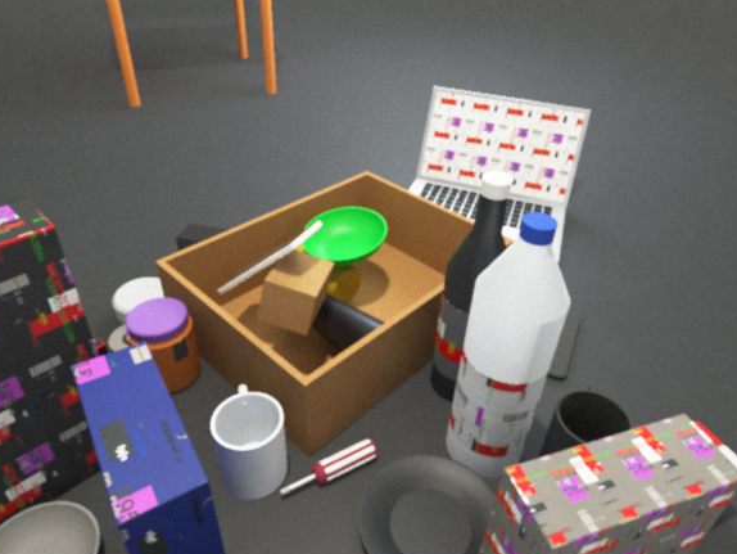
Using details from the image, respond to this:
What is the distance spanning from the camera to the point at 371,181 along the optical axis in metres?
0.95

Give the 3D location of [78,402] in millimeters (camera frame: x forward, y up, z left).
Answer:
(554, -125, 288)

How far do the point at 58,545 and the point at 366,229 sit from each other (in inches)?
21.64

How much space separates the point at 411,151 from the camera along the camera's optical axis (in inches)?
52.34

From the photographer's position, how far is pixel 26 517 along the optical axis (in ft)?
1.80

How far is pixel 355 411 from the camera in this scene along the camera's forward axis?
674mm

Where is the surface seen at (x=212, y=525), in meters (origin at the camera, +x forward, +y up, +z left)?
(0.401, -0.178, 0.112)

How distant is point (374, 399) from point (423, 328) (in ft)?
0.35

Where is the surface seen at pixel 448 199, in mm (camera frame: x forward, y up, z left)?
(1115, 157, -163)

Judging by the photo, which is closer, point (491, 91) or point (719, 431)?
point (719, 431)

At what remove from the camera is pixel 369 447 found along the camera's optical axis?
2.058 feet

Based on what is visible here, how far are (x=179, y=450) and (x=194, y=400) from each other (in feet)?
1.06

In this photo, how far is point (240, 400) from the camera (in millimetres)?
600

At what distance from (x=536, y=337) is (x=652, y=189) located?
0.90m

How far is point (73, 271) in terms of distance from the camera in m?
0.90

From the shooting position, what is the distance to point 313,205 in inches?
35.09

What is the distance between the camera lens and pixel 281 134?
4.531ft

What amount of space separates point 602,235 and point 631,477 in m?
0.75

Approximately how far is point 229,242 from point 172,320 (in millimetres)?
170
